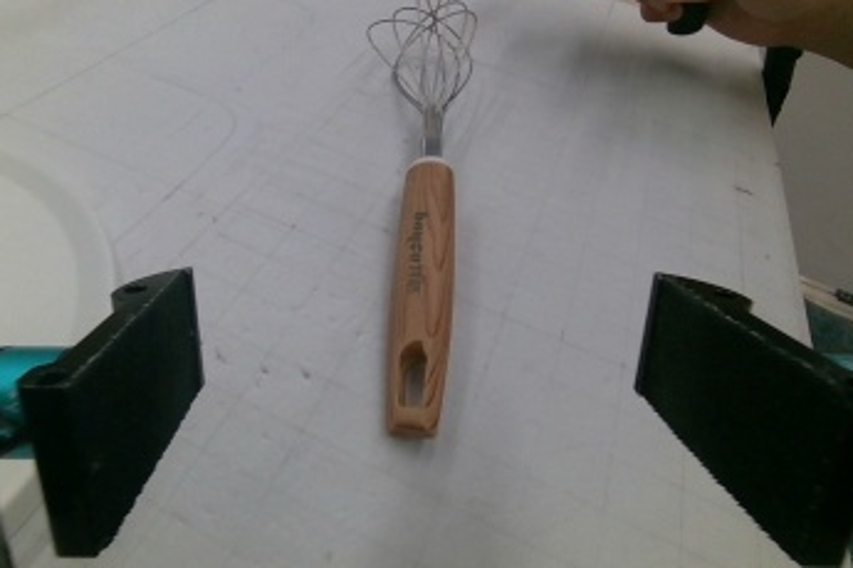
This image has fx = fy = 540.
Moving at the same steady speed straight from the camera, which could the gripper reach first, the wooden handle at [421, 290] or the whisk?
the wooden handle
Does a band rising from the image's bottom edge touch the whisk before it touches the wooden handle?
no
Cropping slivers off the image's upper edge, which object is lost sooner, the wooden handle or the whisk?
the whisk
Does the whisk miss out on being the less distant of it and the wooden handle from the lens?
yes
